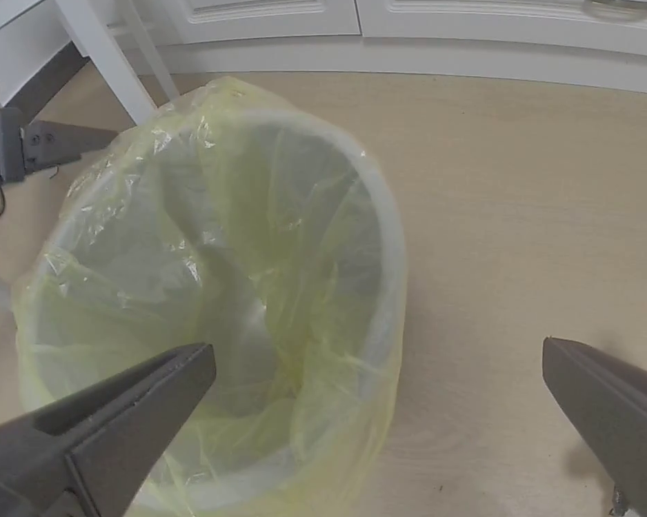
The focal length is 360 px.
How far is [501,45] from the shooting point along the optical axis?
1.455ft

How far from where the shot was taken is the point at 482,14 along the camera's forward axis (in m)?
0.404

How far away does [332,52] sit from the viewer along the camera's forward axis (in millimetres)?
571

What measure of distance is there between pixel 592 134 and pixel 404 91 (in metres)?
0.311

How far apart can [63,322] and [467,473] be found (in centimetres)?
33.8

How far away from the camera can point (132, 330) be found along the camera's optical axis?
9.36 inches

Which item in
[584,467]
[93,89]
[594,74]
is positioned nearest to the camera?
[584,467]

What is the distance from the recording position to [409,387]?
0.352 m

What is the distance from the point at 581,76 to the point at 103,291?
0.673 metres

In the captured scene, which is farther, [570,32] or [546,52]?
[546,52]

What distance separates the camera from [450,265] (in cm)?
39.4

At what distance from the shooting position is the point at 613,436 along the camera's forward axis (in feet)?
0.198

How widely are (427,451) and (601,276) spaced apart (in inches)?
10.27

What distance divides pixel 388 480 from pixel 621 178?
1.494 feet

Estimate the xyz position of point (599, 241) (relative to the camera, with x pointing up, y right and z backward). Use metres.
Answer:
(0.004, 0.321, -0.350)

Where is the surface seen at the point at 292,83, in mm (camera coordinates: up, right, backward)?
(326, -65, -626)

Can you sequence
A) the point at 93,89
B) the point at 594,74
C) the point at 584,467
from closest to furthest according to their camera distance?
the point at 584,467 < the point at 594,74 < the point at 93,89

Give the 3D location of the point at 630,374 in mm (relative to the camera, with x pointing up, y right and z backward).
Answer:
(-29, 65, -62)

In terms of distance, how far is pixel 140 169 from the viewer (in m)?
0.222

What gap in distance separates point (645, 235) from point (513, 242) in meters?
0.173

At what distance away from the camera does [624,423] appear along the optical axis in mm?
57

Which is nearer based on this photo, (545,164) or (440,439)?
(440,439)

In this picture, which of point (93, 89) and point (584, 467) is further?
point (93, 89)
